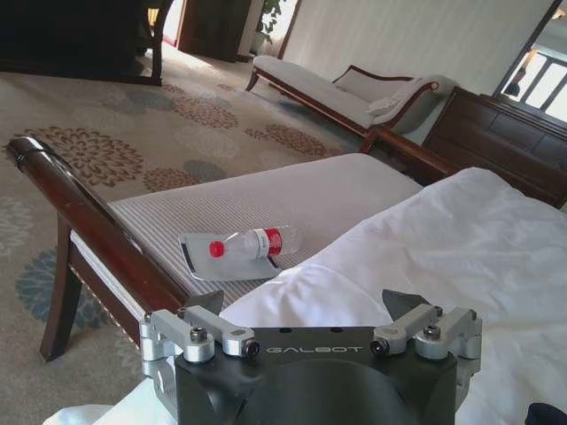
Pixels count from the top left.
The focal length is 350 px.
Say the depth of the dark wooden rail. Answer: Around 47.3 cm
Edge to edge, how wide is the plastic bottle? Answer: Around 6.1 cm
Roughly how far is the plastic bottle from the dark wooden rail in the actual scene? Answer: Around 31.3 cm
